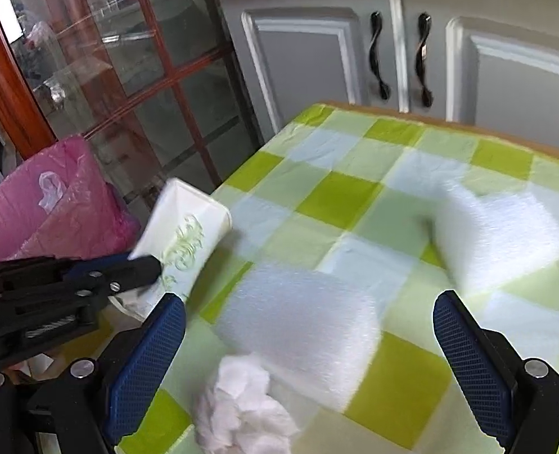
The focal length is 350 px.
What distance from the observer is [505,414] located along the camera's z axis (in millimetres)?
60

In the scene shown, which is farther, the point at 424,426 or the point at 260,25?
the point at 260,25

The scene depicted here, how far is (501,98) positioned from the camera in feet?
1.039

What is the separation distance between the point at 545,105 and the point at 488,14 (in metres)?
0.117

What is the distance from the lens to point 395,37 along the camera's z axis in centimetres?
36.3

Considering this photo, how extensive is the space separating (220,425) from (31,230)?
43.4 cm

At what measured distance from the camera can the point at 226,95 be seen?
0.860 metres

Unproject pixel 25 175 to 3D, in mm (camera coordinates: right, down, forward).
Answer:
(-356, -65, 384)

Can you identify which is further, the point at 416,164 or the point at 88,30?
the point at 88,30

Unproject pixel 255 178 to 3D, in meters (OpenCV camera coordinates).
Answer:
(-0.024, -0.047, 0.334)

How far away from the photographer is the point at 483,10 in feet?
0.858

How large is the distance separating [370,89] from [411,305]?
1.172 feet

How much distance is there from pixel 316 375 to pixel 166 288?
12.1 cm

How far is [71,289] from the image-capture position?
15.2 cm

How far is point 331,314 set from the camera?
0.489ft

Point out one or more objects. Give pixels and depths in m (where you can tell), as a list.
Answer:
- glass door [82,32]
- white foam sheet [307,318]: 0.151 m
- crumpled white tissue [246,420]: 0.147 m

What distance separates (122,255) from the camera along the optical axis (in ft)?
0.722
